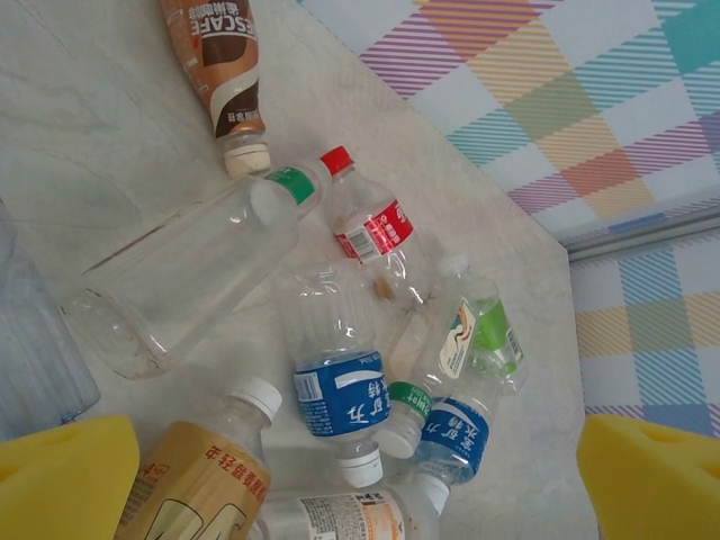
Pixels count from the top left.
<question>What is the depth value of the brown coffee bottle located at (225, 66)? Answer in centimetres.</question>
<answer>29.9</answer>
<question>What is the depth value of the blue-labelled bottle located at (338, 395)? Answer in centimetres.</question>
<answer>29.4</answer>
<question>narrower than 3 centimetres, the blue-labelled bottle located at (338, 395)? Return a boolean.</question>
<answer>false</answer>
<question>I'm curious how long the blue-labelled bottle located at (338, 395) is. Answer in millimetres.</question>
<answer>157</answer>
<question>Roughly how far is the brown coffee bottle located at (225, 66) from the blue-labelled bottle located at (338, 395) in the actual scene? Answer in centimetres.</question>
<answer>23.5</answer>
